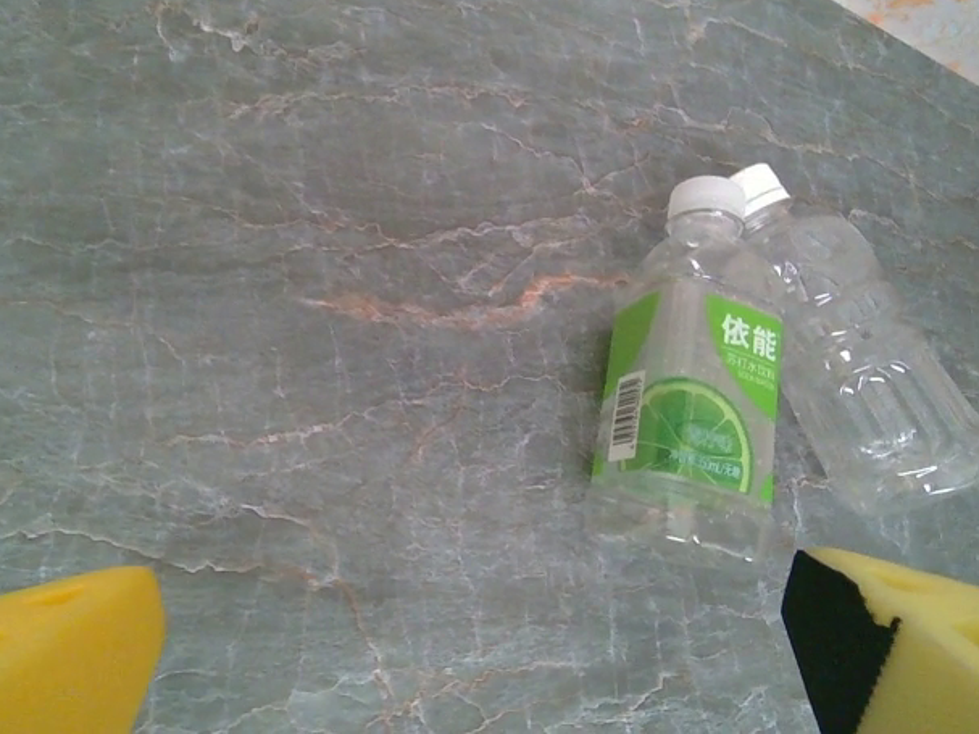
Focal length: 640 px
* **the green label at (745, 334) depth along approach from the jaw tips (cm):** 15
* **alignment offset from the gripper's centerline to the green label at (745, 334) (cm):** right 10 / down 3
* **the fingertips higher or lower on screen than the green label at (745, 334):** lower
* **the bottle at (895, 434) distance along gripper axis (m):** 0.14
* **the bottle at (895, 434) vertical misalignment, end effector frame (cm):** down 7
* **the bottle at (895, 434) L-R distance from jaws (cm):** right 17
